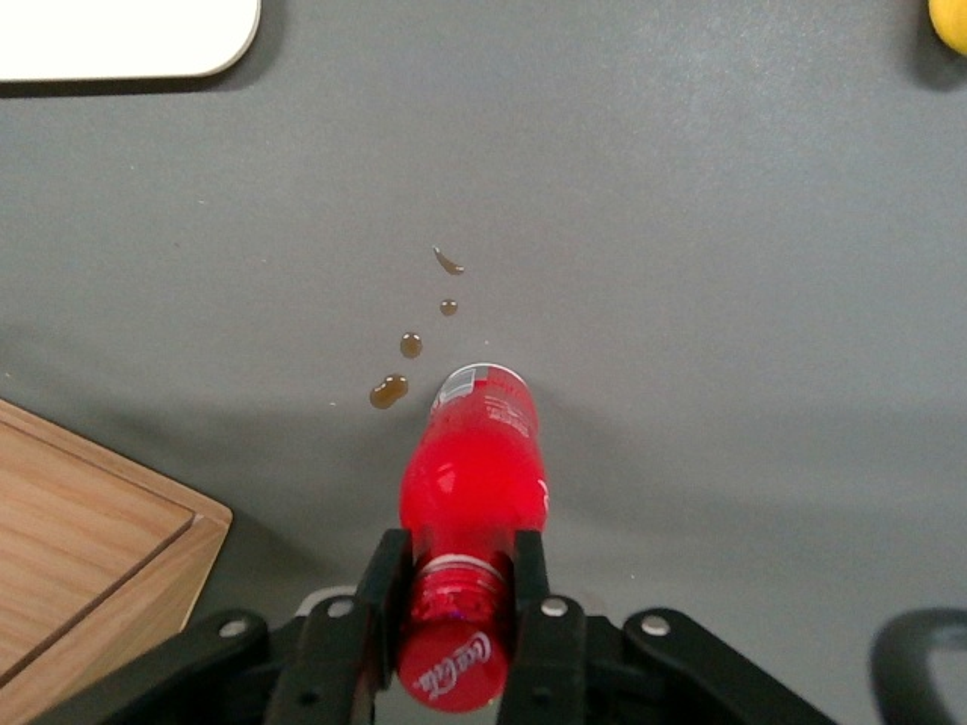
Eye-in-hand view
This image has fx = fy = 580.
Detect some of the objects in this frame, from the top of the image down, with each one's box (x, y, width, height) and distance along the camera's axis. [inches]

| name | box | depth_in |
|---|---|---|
| brown liquid droplet | [400, 332, 23, 26] | 11.8 |
| brown liquid droplet | [370, 373, 38, 36] | 12.0 |
| wooden box | [0, 400, 231, 325] | 9.7 |
| black handle | [870, 609, 97, 116] | 13.5 |

